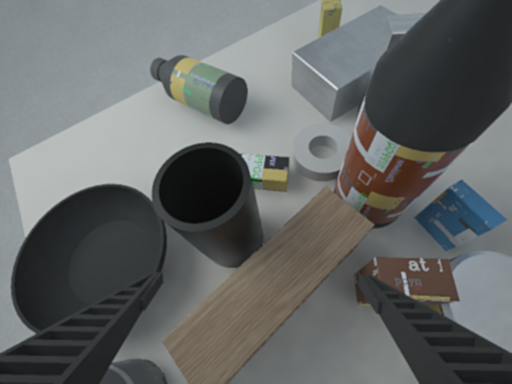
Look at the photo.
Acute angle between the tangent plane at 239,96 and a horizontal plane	90 deg
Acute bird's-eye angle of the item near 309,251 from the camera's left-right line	42 deg
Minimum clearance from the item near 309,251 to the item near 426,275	14 mm
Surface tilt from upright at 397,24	89 deg
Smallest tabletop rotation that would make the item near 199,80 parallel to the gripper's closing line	33 deg
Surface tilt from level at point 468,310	0 deg
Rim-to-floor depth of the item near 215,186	114 mm
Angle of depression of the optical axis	62 deg
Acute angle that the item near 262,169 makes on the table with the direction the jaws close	8 deg
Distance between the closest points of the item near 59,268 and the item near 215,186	26 mm
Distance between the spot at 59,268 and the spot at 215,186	188 mm
